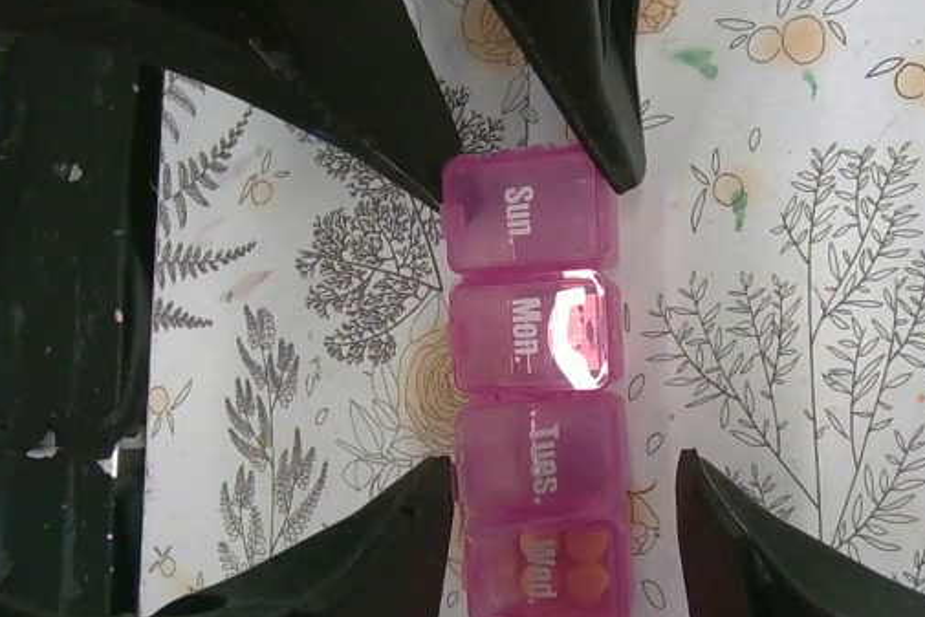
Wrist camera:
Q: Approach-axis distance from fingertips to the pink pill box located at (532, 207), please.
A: ~5.4 cm.
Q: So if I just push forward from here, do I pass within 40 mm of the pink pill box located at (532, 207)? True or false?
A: True.
